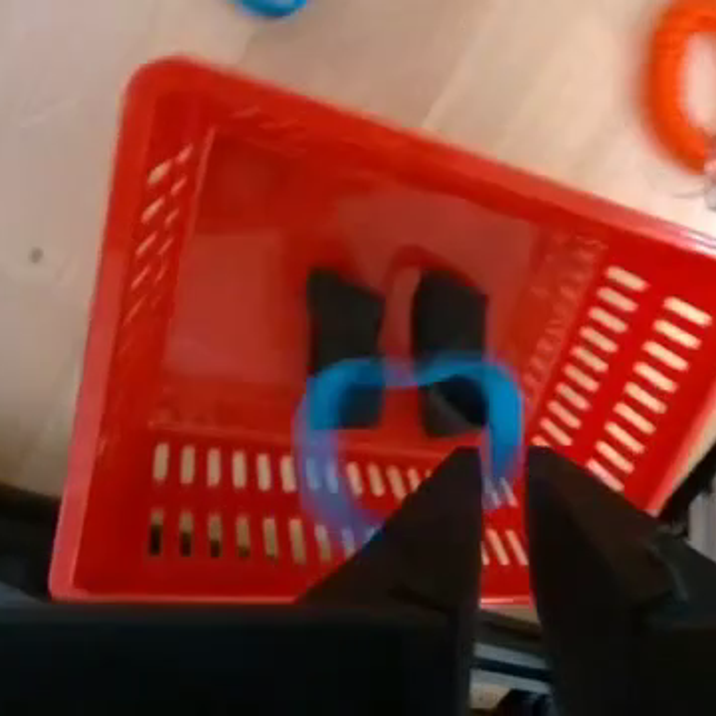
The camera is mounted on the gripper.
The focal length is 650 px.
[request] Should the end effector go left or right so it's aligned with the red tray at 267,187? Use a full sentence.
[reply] To center on the red tray at 267,187, the arm must translate left.
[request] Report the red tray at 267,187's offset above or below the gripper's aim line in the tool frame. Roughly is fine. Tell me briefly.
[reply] It's 4 cm up in the gripper's frame.
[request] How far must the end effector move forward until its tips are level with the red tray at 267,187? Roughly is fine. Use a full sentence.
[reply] The axial distance from the jaws to the red tray at 267,187 is 7 cm.
